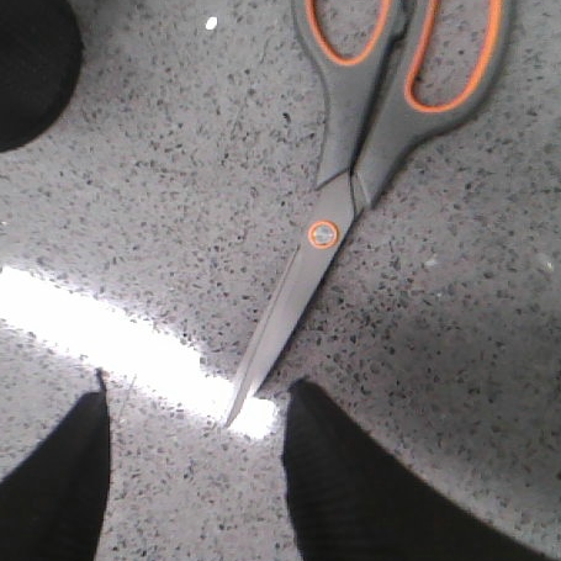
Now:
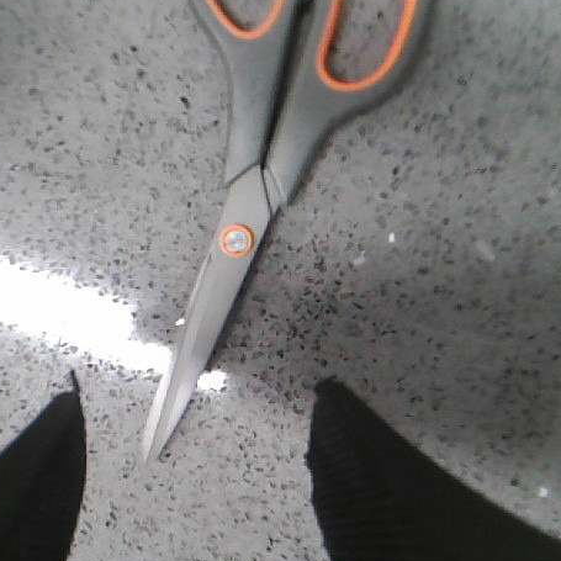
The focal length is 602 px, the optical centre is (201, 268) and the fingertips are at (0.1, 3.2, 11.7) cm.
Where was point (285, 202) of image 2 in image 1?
[368, 205]
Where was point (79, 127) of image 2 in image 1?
[195, 133]
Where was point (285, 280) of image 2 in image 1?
[362, 274]
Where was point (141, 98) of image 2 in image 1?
[249, 112]
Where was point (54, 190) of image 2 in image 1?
[170, 184]
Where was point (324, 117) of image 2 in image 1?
[409, 134]
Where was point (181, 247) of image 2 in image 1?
[273, 239]
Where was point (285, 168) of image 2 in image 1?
[371, 175]
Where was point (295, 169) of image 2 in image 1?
[379, 177]
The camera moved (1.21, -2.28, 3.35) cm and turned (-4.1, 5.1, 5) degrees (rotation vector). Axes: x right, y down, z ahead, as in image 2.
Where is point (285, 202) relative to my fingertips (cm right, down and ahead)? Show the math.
Same point in image 1: (368, 205)
Lens distortion: small
With the camera's turn undone = (368, 205) rotated by (4.1, -5.1, -5) degrees = (305, 151)
Parallax in y = 151 - 202 = -51 px
Pixels from centre = 151 - 268 = -117 px
Depth = (focal length * move down - pixels from centre * move ahead) / parallax = (602 * (-2.28) - (-117) * 3.35) / (-51) = (-1372.56 - (-391.95)) / (-51) = -980.61 / (-51) = 19.2 cm
Right of the camera = (x - centre x) * depth / focal length = (285 - 201) * 19.2 / 602 = 2.7 cm
Down from the camera = (y - centre y) * depth / focal length = (202 - 268) * 19.2 / 602 = -2.1 cm
Offset = (right, down, depth) - fingertips = (2.7, -2.1, 19.2) - (0.1, 3.2, 11.7) = (2.6, -5.3, 7.5) cm
If I closed now, would that point be between the fingertips? no
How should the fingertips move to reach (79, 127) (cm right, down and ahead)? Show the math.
Same point in image 1: (195, 133)
Lens distortion: small
With the camera's turn undone = (195, 133) rotated by (4.1, -5.1, -5) degrees = (127, 89)
Parallax in x = 127 - 79 = 48 px
Pixels from centre = 127 - 201 = -74 px
Depth = (focal length * move right - pixels from centre * move ahead) / parallax = (602 * 1.21 - (-74) * 3.35) / 48 = (728.42 - (-247.9)) / 48 = 976.32 / 48 = 20.3 cm
Right of the camera = (x - centre x) * depth / focal length = (79 - 201) * 20.3 / 602 = -4.1 cm
Down from the camera = (y - centre y) * depth / focal length = (127 - 268) * 20.3 / 602 = -4.8 cm
Offset = (right, down, depth) - fingertips = (-4.1, -4.8, 20.3) - (0.1, 3.2, 11.7) = (-4.2, -8.0, 8.6) cm
If I closed now, would that point be between the fingertips? no
